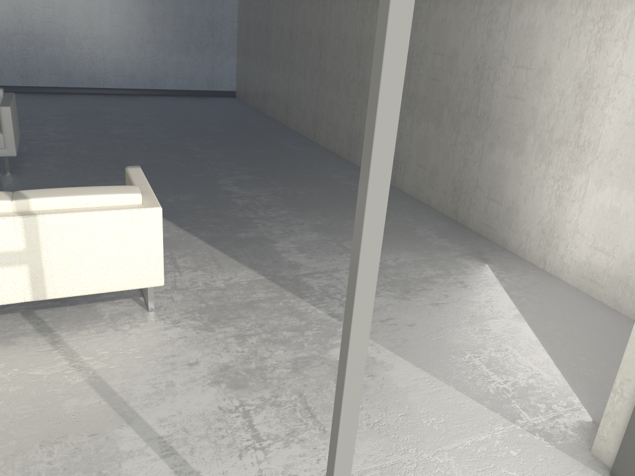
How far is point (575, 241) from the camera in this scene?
11.9 ft

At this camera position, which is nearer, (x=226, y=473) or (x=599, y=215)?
(x=226, y=473)

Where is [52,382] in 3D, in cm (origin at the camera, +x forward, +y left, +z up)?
(234, 113, -61)

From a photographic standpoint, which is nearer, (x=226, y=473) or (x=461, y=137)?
(x=226, y=473)

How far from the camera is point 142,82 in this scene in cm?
950

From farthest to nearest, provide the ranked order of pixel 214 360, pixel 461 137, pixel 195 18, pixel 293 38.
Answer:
pixel 195 18 > pixel 293 38 > pixel 461 137 > pixel 214 360

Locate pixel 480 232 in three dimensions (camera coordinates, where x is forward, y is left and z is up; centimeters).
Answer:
(446, -132, 5)

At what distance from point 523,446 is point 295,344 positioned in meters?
1.13

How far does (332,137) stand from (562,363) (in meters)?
4.49

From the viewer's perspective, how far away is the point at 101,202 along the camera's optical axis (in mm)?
2662

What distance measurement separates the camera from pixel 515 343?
2939 millimetres

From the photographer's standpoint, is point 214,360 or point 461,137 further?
point 461,137

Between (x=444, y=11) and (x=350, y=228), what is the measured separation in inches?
79.6

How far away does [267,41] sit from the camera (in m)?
8.48

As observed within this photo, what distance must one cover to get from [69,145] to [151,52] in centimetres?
401

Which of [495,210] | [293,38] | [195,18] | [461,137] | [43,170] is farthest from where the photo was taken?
[195,18]

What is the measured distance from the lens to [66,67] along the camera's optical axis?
29.3 feet

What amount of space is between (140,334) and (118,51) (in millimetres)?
7765

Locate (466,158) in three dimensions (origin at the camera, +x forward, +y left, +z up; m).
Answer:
(4.53, -1.23, 0.65)

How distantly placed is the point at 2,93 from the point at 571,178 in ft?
16.4

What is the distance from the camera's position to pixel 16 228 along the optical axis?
249 cm

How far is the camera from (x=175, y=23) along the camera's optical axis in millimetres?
9359

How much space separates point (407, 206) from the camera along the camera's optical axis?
16.3 ft
